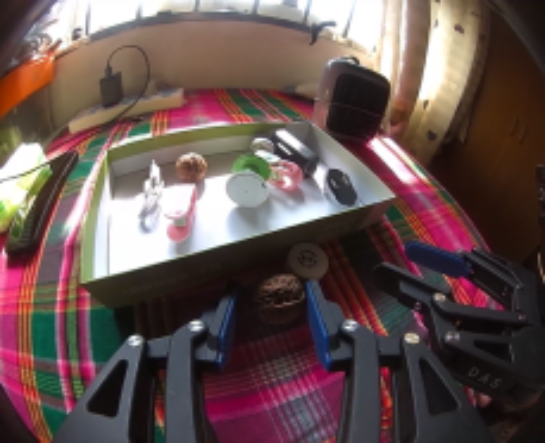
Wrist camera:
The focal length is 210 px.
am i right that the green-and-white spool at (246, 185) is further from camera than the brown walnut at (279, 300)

yep

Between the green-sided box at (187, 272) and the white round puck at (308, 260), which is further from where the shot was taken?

It would be the white round puck.

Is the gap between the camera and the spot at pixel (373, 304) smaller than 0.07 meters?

nope

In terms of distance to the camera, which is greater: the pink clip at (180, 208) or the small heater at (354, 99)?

I'd go with the small heater.

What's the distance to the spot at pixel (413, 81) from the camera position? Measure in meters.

0.312 meters, roughly.

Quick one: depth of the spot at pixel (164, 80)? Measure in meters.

About 0.355 meters.

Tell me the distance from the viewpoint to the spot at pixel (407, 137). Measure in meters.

Somewhere near 0.694 meters.

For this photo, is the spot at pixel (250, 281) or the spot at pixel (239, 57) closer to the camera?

That's the spot at pixel (250, 281).

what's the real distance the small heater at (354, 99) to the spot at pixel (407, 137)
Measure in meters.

0.672 meters or so.

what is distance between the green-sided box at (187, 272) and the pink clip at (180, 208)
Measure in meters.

It comes to 0.045 meters.

